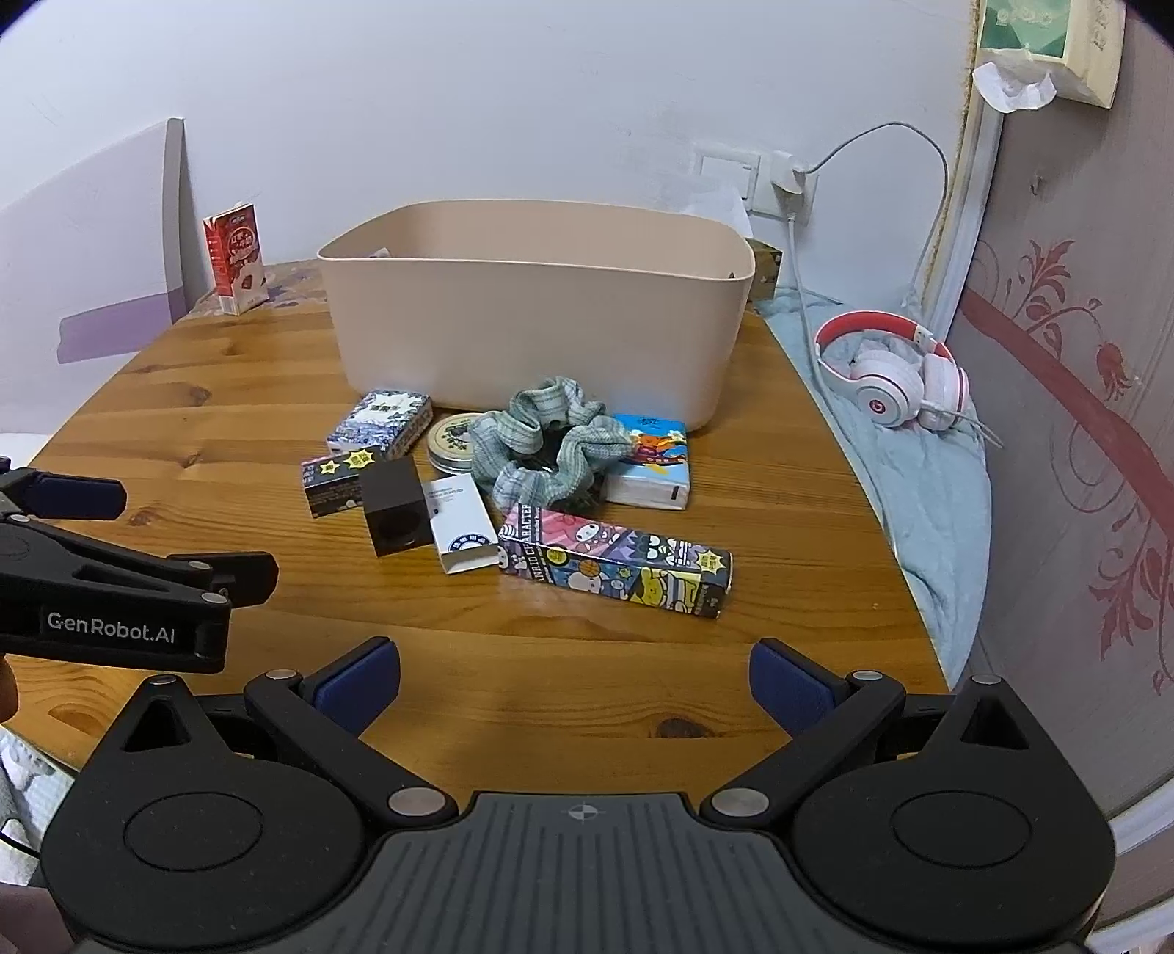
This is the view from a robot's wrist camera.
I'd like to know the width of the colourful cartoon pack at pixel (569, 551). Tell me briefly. Around 3.5cm, I'd say.
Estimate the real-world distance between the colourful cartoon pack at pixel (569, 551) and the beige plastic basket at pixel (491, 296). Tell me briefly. Roughly 16.0cm.
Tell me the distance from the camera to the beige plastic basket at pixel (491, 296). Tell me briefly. The depth is 30.5cm.
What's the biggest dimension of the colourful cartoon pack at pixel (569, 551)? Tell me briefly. Looks like 11.4cm.
